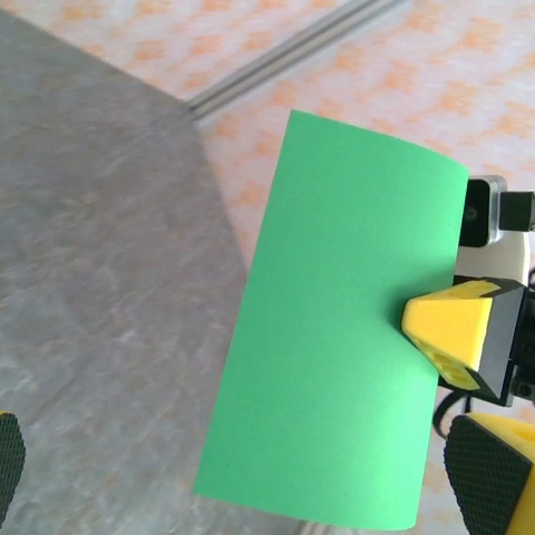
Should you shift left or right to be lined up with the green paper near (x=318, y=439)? right
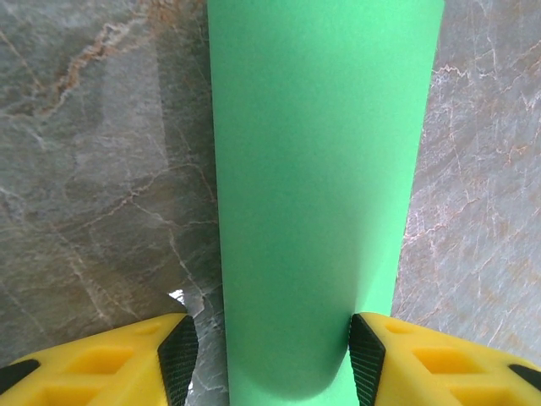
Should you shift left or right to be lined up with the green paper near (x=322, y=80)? right
